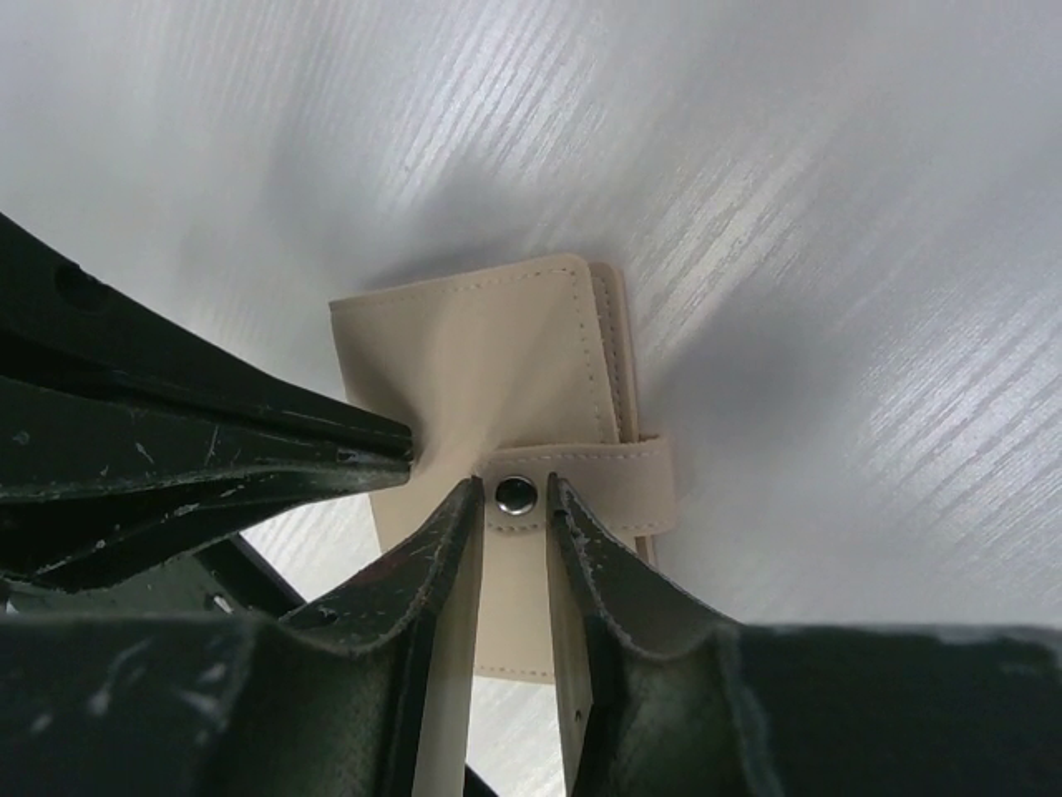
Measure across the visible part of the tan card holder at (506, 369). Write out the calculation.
Real size ≈ 8.4 cm
Edges: (475, 273), (547, 599)
Apparent size = √((547 − 475)² + (599 − 273)²) = 334 px
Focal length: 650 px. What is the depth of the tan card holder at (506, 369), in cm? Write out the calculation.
Distance from the camera = focal length × real size ÷ apparent size = 650 × 8.4 ÷ 334 = 16.3 cm
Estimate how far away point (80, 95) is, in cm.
20.7
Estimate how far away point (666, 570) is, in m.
0.161
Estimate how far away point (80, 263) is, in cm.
22.8
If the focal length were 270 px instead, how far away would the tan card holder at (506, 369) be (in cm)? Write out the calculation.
Distance from the camera = focal length × real size ÷ apparent size = 270 × 8.4 ÷ 334 = 6.8 cm
